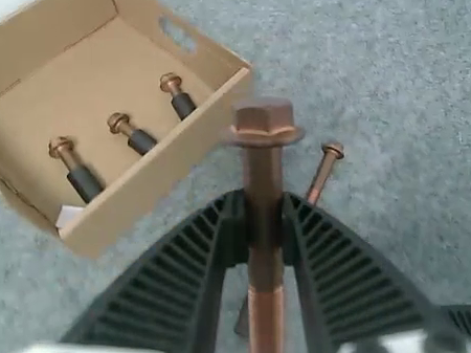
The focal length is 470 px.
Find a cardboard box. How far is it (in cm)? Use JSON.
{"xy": [84, 56], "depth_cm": 46.1}
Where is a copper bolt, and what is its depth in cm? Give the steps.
Pixel: (61, 148)
Opposite edges: (57, 137), (69, 171)
Size in pixels = √((69 − 57)² + (171 − 137)²) = 36 px
Actual size ≈ 3.1 cm
Depth = focal length × actual size ÷ size in pixels = 470 × 3.1 ÷ 36 = 40.5 cm
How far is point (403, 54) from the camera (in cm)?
49.6
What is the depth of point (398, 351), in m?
0.073
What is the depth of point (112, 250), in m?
0.369
